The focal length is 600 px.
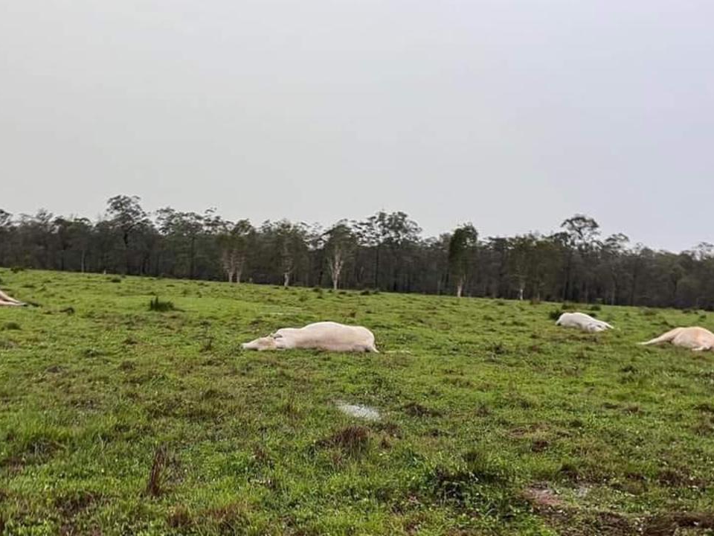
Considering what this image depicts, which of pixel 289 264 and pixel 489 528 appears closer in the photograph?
pixel 489 528

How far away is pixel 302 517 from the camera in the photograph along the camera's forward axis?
15.5ft

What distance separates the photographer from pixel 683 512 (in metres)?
5.15

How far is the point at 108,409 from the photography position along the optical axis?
7705mm

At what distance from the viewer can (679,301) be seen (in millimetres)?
80211

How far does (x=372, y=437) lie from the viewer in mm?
6800

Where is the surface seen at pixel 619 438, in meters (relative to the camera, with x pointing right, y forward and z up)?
(3.22, 7.57, -2.10)

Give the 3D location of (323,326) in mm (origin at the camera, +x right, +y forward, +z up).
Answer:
(-809, 14572, -1418)

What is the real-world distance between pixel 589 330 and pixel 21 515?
20.3m

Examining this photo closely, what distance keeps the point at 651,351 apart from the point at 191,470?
48.5 ft

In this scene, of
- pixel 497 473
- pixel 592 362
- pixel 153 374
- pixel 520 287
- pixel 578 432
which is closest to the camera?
pixel 497 473

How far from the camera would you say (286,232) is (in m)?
71.8

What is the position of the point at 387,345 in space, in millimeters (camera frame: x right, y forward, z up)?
(781, 15464, -1993)

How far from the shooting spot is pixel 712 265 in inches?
3085

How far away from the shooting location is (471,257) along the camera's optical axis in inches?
2626

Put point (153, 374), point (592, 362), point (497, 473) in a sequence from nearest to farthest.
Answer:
1. point (497, 473)
2. point (153, 374)
3. point (592, 362)

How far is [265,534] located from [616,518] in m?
2.86

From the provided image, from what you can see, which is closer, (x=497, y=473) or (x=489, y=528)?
(x=489, y=528)

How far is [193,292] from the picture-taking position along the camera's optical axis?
31021 mm

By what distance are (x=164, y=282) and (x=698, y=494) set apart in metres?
36.0

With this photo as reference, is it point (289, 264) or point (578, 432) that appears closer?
point (578, 432)

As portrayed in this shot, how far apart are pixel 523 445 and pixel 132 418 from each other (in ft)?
15.4

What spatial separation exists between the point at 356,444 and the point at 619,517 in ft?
8.57
